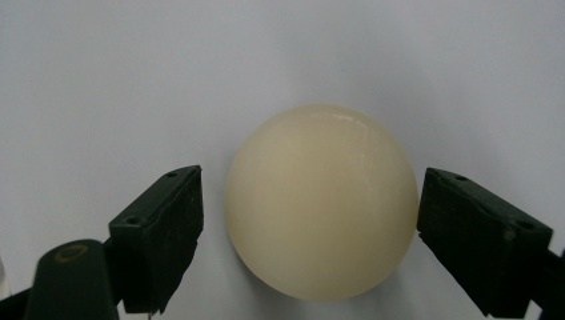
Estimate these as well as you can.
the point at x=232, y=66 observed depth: 13.4 centimeters
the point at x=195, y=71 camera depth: 13.4 centimeters
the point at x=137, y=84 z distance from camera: 13.2 centimeters
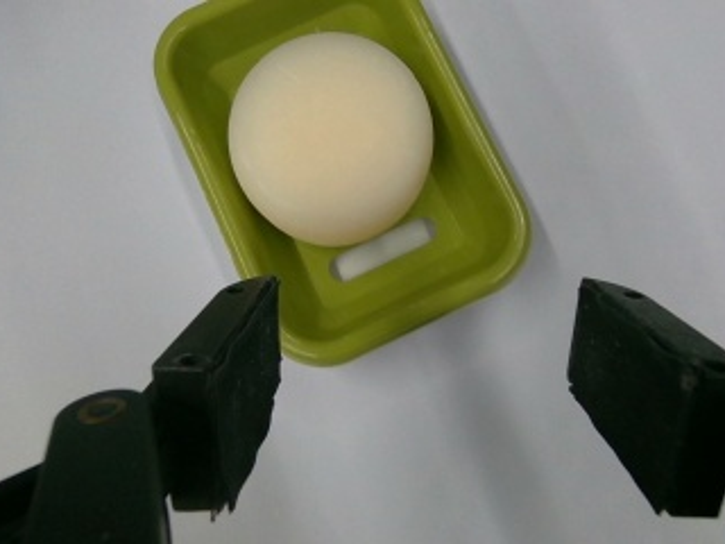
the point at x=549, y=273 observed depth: 18.9 centimeters
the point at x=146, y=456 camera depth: 5.7 centimeters
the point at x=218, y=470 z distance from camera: 7.1 centimeters
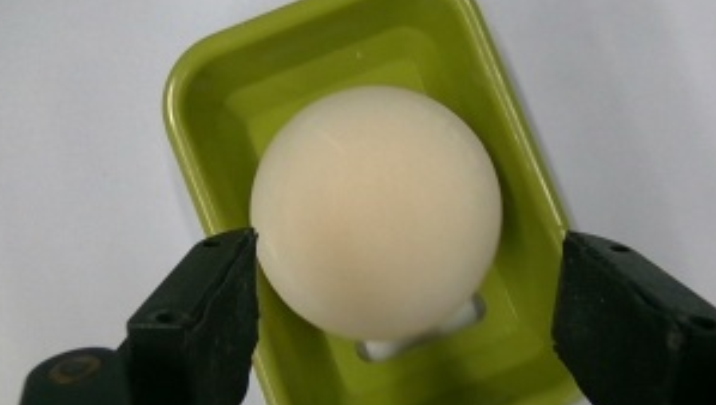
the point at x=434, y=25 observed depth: 15.6 centimeters
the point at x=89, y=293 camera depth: 17.9 centimeters
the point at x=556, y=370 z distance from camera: 14.0 centimeters
